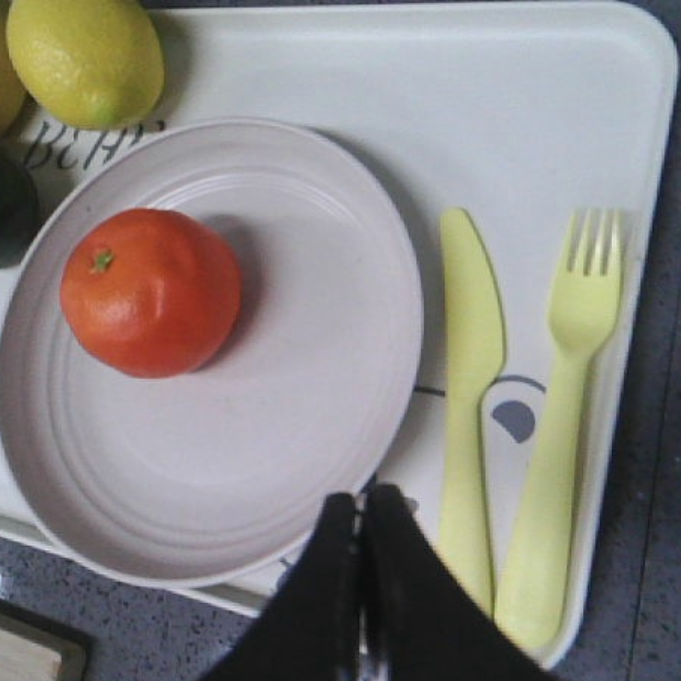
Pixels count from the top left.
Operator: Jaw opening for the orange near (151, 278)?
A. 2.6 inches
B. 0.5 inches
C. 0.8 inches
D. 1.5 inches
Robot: A.
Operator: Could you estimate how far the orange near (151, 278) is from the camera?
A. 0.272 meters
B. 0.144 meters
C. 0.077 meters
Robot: A.
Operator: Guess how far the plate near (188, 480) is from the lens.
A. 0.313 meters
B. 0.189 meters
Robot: A.
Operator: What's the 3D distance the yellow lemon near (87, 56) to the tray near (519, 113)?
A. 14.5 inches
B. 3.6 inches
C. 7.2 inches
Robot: C.
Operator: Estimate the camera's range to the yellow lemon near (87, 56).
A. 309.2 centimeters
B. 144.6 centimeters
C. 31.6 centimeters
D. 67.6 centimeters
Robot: C.
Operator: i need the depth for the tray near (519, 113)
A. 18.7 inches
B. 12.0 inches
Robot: B.
